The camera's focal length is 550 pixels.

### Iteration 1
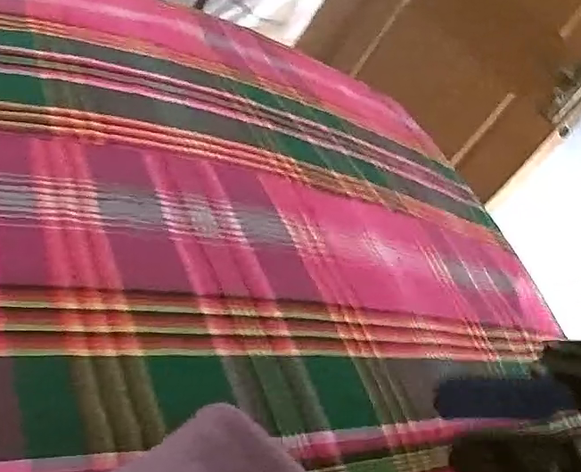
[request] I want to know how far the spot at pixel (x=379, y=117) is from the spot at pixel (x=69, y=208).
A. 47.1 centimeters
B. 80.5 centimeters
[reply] A
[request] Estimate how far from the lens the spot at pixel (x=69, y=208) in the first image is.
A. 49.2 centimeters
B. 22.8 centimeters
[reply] B
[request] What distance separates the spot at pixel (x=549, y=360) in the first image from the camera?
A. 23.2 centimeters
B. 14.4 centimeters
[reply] A

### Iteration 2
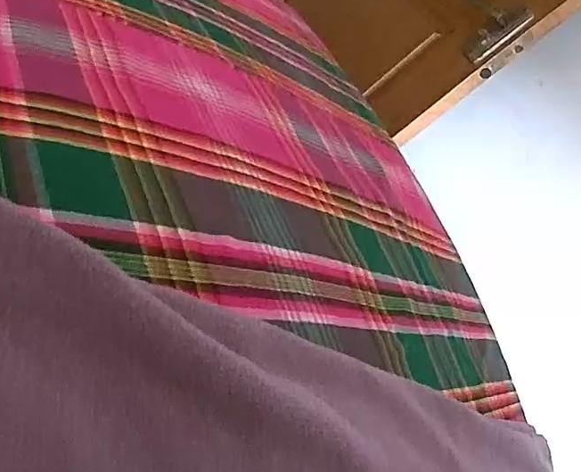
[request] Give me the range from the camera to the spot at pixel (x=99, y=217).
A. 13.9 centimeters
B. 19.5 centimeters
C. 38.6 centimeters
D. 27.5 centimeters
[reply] B

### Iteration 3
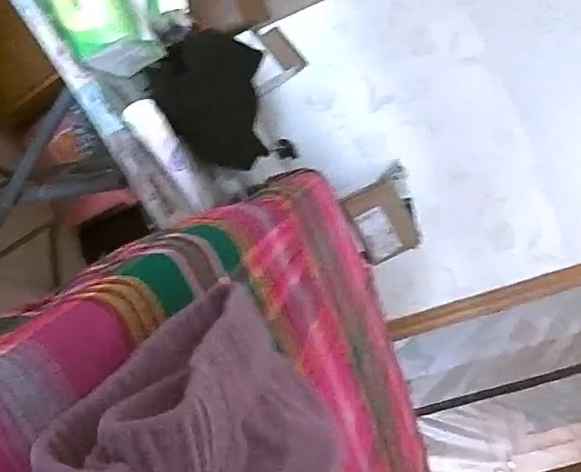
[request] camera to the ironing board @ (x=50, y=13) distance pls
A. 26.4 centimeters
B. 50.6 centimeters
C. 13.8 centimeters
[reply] B
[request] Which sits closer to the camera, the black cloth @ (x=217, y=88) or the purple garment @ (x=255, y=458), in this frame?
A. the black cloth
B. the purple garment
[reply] B

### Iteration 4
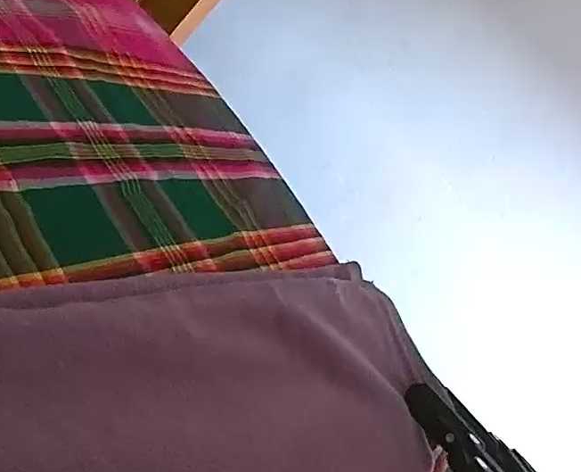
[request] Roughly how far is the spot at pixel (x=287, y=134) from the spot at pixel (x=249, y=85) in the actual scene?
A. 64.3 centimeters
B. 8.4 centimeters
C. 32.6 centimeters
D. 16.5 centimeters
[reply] D
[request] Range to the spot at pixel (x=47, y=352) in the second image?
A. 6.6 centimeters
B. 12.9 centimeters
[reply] B
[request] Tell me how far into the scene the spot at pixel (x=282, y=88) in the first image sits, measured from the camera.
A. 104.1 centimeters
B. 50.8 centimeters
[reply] B
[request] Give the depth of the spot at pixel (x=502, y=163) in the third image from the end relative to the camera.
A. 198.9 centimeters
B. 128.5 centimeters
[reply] B
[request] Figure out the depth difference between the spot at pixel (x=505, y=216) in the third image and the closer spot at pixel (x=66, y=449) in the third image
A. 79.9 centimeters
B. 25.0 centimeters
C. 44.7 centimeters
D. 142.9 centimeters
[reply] D
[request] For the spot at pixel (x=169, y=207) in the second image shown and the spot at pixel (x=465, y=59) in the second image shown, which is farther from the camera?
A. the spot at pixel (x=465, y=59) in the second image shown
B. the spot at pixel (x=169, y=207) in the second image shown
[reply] A
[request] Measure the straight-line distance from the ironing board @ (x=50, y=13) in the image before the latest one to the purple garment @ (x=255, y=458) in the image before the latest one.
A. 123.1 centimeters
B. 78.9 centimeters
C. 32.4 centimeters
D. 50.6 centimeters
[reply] D
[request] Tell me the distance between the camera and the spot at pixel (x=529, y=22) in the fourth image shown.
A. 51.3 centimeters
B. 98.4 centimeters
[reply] B
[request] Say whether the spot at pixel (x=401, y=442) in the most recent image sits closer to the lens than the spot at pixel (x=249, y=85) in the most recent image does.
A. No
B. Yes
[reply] B
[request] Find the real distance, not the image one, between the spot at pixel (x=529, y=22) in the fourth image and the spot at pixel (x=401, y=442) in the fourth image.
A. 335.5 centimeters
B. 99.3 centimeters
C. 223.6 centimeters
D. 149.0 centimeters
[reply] B
